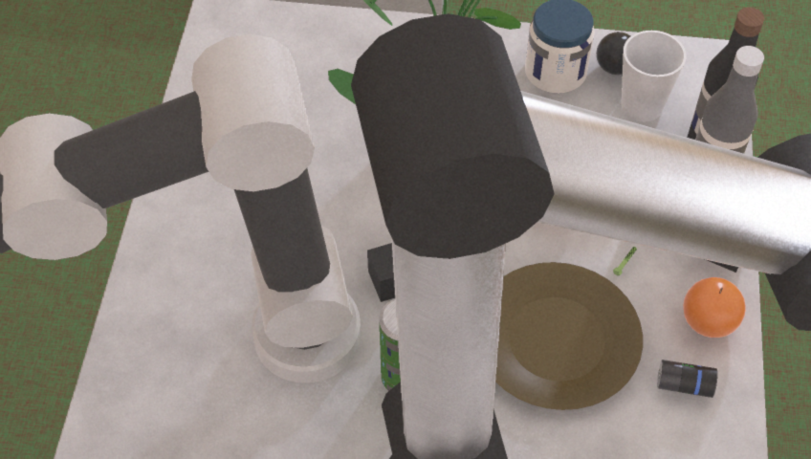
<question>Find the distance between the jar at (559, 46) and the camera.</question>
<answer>1.56 m</answer>
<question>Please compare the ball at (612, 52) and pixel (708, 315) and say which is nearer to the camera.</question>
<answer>pixel (708, 315)</answer>
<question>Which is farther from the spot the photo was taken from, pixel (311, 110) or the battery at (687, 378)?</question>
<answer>pixel (311, 110)</answer>
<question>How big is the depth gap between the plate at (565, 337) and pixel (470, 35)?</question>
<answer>0.64 m</answer>
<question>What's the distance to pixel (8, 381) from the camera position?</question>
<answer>2.31 m</answer>
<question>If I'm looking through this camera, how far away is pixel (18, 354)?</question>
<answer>2.34 m</answer>
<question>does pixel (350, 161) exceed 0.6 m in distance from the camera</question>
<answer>yes</answer>
